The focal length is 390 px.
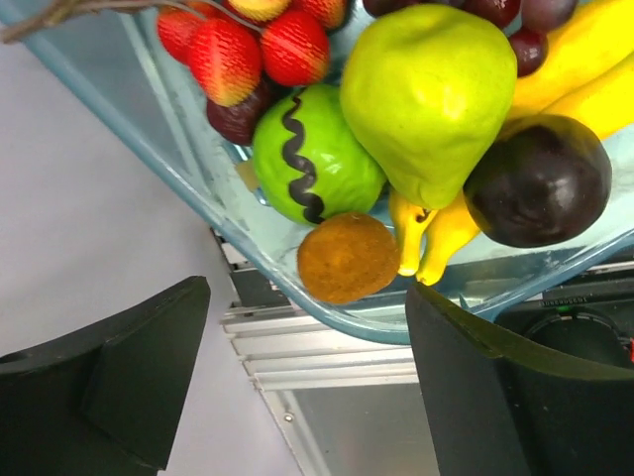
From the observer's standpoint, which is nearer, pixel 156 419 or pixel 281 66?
pixel 156 419

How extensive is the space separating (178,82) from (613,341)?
37.0 cm

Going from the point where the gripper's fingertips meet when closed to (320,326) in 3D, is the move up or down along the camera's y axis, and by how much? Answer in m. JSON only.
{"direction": "down", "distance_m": 0.058}

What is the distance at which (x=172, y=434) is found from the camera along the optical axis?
0.117 metres

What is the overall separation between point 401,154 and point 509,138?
0.052m

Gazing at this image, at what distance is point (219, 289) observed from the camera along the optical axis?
376 millimetres

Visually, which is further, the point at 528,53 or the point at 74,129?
the point at 74,129

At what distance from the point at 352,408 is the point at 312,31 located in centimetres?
34.2

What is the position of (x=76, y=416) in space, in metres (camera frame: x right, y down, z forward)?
(-0.045, 0.032, 0.070)

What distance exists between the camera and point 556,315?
29.0 centimetres

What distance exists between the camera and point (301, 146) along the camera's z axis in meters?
0.189

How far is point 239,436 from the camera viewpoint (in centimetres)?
37.3

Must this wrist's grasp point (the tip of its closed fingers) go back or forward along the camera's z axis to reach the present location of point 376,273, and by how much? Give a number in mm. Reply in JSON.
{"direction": "forward", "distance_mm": 44}

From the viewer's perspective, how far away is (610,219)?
25.2 cm

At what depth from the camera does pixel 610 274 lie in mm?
271

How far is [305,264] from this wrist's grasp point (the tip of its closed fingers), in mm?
44

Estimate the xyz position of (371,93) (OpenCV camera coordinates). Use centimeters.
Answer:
(2.0, -5.7, 14.9)

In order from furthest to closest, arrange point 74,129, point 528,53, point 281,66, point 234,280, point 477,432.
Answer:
point 234,280, point 74,129, point 281,66, point 528,53, point 477,432

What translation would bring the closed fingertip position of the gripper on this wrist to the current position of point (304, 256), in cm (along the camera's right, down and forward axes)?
(-0.1, -1.2, 4.4)

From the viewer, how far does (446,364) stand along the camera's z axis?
10.2cm

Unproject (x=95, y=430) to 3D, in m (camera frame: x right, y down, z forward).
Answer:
(-0.045, 0.038, 0.077)

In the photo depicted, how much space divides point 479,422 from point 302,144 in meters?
0.144

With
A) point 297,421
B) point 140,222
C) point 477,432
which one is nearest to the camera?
point 477,432

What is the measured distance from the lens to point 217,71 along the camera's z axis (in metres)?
0.181

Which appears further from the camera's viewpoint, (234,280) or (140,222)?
(234,280)

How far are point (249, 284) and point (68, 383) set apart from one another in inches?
12.04

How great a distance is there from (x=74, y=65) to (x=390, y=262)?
188mm
